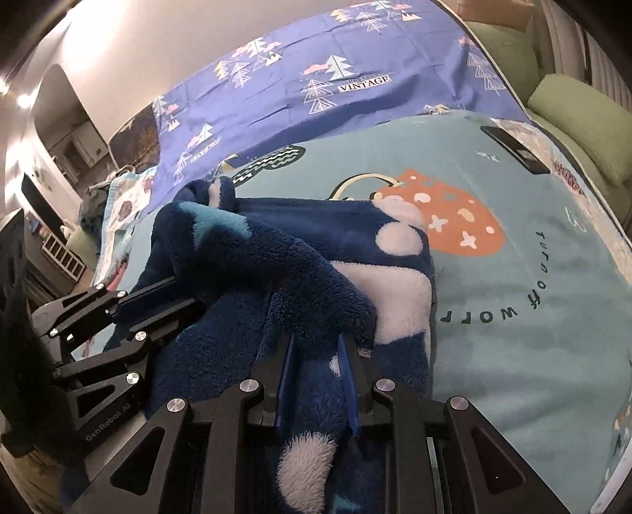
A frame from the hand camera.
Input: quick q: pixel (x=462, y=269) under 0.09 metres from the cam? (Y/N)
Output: N
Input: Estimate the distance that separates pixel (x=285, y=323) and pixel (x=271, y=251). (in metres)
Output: 0.036 metres
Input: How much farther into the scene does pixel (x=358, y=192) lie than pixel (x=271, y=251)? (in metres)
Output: 0.113 metres
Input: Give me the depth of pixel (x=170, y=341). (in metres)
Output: 0.117 metres
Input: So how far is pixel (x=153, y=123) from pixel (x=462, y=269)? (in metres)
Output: 1.427 metres
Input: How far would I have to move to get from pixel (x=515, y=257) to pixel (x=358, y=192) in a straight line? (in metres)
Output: 0.160 metres
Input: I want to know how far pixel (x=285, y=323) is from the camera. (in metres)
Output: 0.114 metres
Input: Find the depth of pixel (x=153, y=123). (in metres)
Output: 0.856 metres
